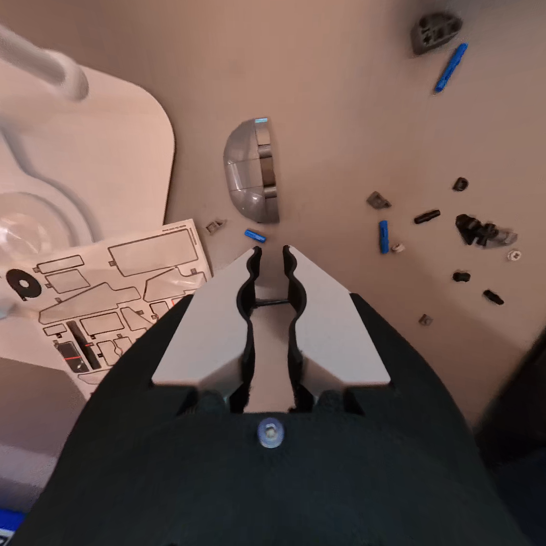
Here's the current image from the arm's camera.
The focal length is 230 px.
| point (489, 427) z-depth | 0.218 m |
| sensor-to-point (258, 212) distance | 0.158 m |
| point (356, 351) depth (from camera) | 0.071 m |
| point (262, 310) depth | 0.190 m |
| range to point (209, 34) | 0.134 m |
| point (24, 189) camera range | 0.151 m |
| sensor-to-point (274, 32) distance | 0.135 m |
